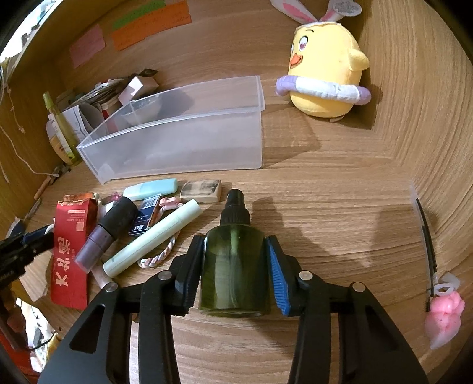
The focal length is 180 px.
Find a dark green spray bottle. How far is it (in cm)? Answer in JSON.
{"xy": [235, 276], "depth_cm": 8.6}
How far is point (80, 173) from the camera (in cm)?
29.9
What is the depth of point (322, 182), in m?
0.176
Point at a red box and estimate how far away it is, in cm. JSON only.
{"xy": [76, 218], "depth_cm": 15.0}
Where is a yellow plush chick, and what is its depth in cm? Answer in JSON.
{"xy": [325, 52], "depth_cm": 16.9}
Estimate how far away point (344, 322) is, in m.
0.053
